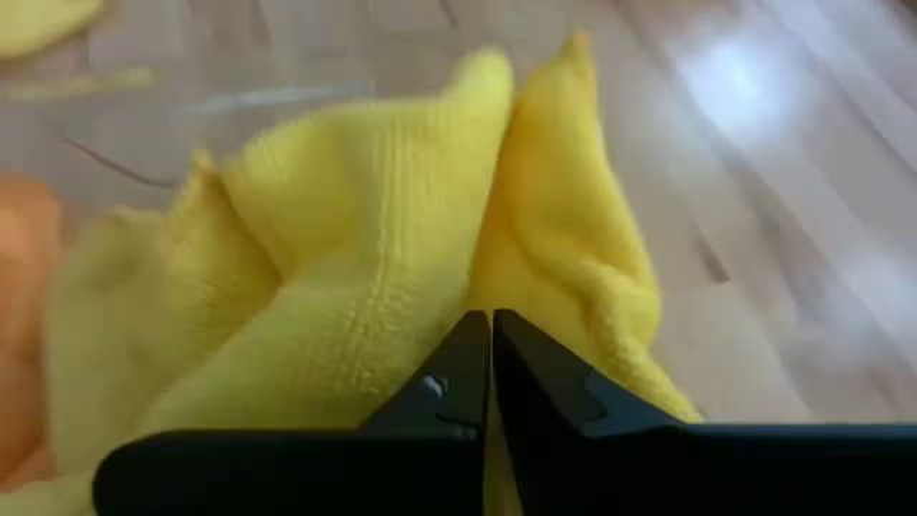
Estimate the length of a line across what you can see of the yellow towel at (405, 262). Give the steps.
Actual span ≈ 14.8 cm
Edge pixels: (48, 318), (634, 227)
Span in pixels = √((634 - 48)² + (318 - 227)²) = 593 px
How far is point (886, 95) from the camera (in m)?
0.28
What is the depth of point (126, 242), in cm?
11.5
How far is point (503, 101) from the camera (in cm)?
10.6
